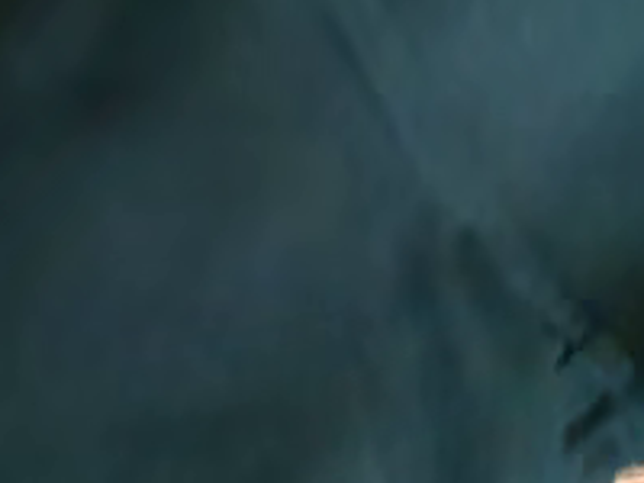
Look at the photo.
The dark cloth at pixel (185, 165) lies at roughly 18.6 cm from the camera.
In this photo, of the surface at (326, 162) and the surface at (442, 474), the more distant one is the surface at (442, 474).
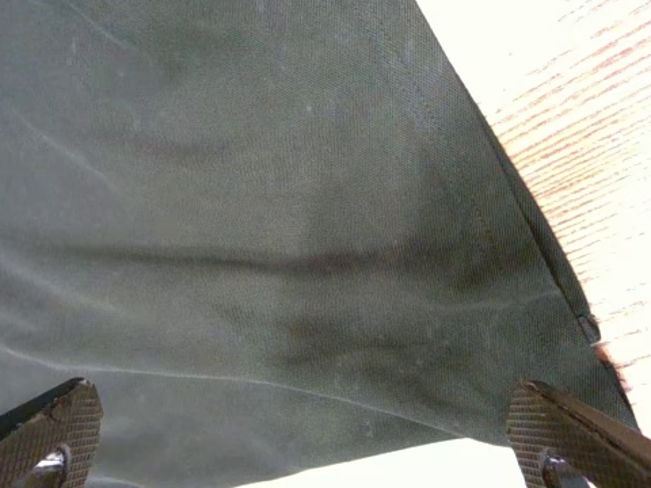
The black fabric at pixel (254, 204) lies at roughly 19.9 cm from the camera.
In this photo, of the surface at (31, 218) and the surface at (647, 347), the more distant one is the surface at (31, 218).
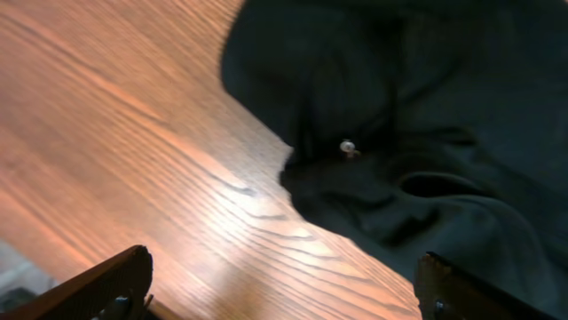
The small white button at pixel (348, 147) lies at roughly 22.2 cm from the camera.
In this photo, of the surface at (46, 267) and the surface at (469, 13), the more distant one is the surface at (46, 267).
